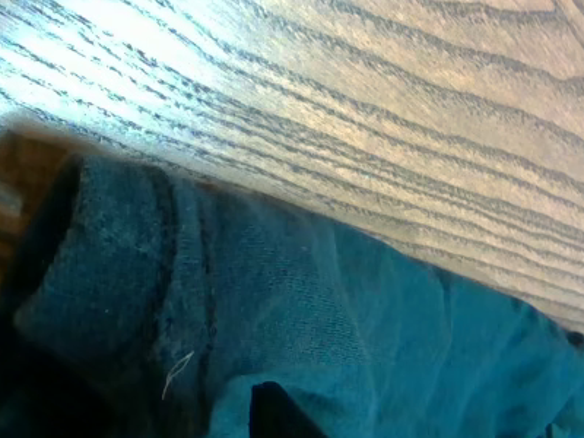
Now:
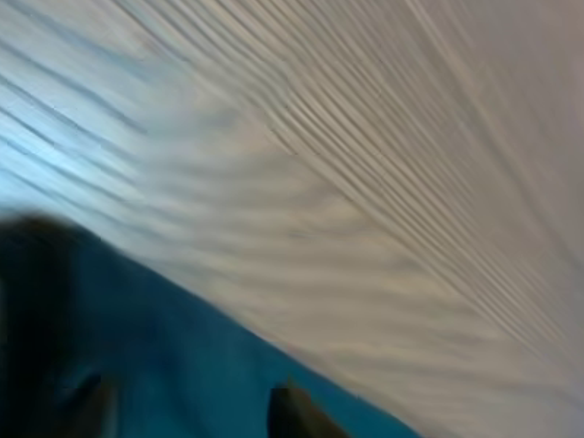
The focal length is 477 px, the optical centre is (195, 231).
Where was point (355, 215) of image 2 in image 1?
[540, 0]
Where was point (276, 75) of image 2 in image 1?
out of view
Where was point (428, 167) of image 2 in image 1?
out of view
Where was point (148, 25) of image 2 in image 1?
out of view
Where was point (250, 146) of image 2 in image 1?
out of view
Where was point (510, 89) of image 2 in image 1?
out of view
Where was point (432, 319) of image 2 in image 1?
out of view
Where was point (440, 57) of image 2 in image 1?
out of view
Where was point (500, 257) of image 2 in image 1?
out of view
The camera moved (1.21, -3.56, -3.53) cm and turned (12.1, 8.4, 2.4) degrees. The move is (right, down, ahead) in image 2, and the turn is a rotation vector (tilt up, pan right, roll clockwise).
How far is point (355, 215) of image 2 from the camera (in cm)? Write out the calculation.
Same point in image 1: (540, 0)
Lens distortion: small
Corrected for the turn = (540, 0) rotated by (-12.1, -8.4, -2.4) degrees = (417, 117)
Shift in y = 117 − 215 = -98 px
Pixels from centre = 117 − 231 = -114 px
Depth = (focal length × move down − pixels from centre × move ahead) ÷ shift = (477 × (-3.56) − (-114) × (-3.53)) ÷ (-98) = (-1698.12 − 402.42) ÷ (-98) = -2100.54 ÷ (-98) = 21.4 cm
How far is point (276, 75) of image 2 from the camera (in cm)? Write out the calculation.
Same point in image 1: out of view, so can't triangulate
Estimated depth ≈ 17.0 cm
